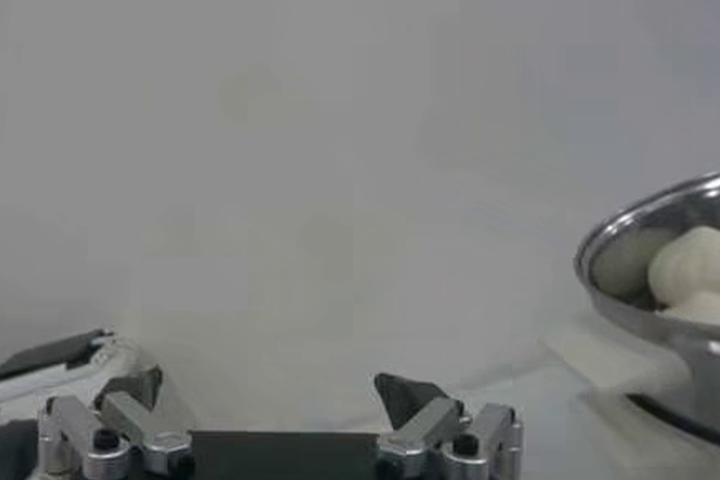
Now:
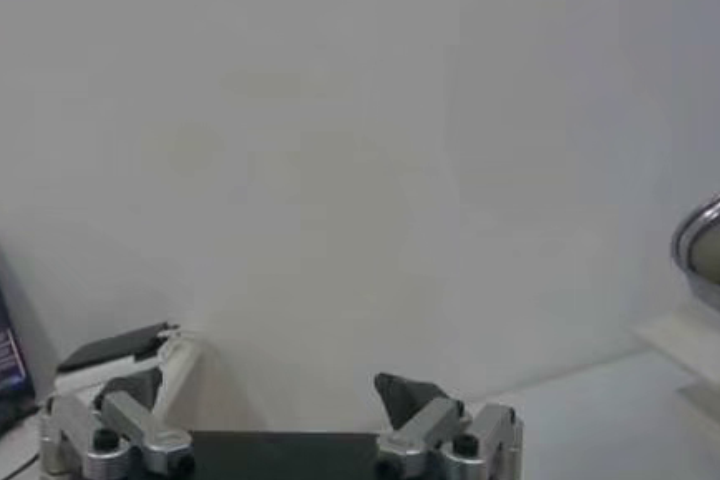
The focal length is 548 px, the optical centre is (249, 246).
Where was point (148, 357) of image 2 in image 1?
[81, 365]
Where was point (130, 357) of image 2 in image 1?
[62, 365]
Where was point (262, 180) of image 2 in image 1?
[200, 186]
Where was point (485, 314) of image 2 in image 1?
[416, 322]
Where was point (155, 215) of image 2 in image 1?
[90, 220]
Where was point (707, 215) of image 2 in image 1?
[608, 230]
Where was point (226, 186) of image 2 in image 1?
[163, 192]
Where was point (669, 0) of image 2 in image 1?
[584, 25]
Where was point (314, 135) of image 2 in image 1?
[251, 143]
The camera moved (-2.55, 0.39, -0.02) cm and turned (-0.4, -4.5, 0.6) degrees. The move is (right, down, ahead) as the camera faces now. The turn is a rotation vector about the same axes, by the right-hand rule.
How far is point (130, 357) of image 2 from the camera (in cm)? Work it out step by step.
Same point in image 1: (62, 365)
Lens distortion: small
With the camera's turn undone = (62, 365) rotated by (0.4, 4.5, -0.6) degrees = (110, 360)
Shift in x = 110 - 130 = -20 px
Pixels from centre = 110 - 249 = -139 px
Depth = (focal length · move right - pixels from centre · move ahead) / shift = (548 · (-2.55) - (-139) · (-0.02)) / (-20) = (-1397.4 - 2.78) / (-20) = -1400.18 / (-20) = 70.0 cm
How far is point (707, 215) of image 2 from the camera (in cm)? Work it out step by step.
Same point in image 1: (608, 230)
Lens distortion: small
With the camera's turn undone = (608, 230) rotated by (0.4, 4.5, -0.6) degrees = (673, 221)
Shift in x = 673 - 707 = -34 px
Pixels from centre = 673 - 249 = 424 px
Depth = (focal length · move right - pixels from centre · move ahead) / shift = (548 · (-2.55) - 424 · (-0.02)) / (-34) = (-1397.4 - (-8.48)) / (-34) = -1388.92 / (-34) = 40.9 cm
